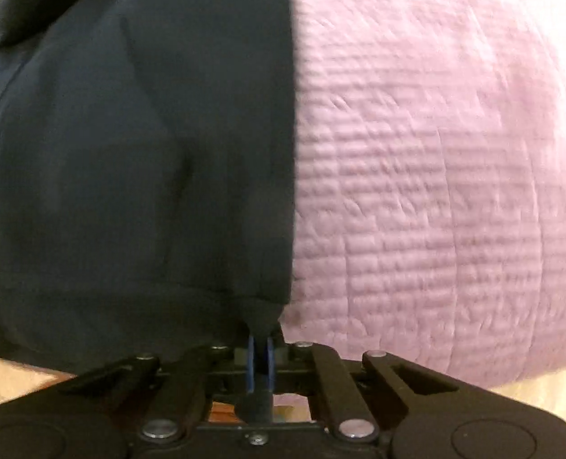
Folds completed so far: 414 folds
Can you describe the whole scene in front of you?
Dark, smooth fabric fills the left side of the view, and a pink quilted cloth with stitched lines fills the right. Your black gripper reaches in from the bottom, with its jaws at the lower corner of the dark fabric. A light tan surface shows at the bottom edges.
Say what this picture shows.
A black gripper is at a piece of dark fabric that lies beside a pink quilted cloth.
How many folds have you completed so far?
414 folds
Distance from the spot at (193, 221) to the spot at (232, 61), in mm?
105
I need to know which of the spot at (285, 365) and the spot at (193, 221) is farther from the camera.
spot at (193, 221)
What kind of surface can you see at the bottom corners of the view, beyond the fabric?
It is a light tan surface that looks like a wooden floor.
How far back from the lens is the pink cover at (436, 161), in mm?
193
